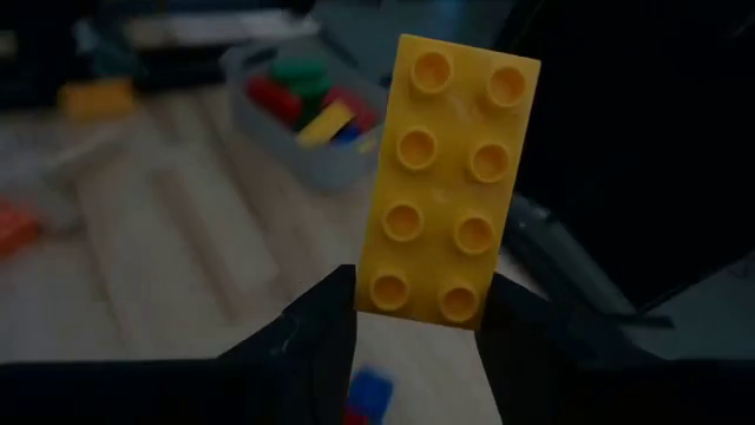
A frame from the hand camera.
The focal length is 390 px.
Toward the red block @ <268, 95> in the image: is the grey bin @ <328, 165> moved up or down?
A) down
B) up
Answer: B
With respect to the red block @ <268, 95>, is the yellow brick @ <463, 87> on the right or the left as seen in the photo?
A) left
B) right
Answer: B
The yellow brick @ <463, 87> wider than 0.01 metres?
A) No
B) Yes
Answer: B
